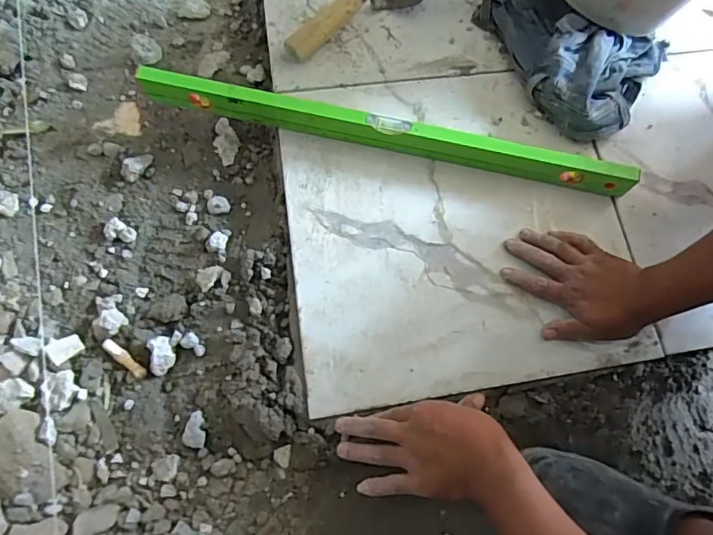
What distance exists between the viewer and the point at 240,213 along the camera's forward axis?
0.645 m

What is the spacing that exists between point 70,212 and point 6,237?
0.070 m

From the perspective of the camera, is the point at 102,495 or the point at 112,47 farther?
the point at 112,47

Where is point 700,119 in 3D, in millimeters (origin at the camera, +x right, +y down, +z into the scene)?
(467, -201, 646)

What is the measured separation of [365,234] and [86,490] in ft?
1.274

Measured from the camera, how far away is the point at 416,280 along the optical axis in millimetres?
578

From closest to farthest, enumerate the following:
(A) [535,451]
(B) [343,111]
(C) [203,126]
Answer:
1. (A) [535,451]
2. (B) [343,111]
3. (C) [203,126]

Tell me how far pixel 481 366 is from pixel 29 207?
0.566 meters

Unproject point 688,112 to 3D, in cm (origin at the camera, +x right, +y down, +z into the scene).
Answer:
(45.4, -21.2, 65.0)

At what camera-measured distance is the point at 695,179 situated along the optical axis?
2.030ft

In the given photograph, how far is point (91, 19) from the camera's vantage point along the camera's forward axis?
0.746 meters

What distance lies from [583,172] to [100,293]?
581 millimetres

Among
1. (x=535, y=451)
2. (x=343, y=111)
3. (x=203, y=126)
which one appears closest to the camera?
(x=535, y=451)

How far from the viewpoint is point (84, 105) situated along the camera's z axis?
69.8 cm

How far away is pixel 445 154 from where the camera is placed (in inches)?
23.96

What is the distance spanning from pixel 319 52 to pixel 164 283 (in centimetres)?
35.5

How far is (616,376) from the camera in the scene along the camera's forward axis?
1.839 ft

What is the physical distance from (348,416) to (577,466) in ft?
0.782

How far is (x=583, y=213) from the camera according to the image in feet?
1.999

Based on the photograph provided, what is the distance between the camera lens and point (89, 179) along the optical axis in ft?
2.159

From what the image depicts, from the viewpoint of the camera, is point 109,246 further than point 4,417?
Yes

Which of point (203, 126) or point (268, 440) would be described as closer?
point (268, 440)

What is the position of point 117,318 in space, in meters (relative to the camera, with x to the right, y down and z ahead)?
(-0.265, 0.055, 0.596)
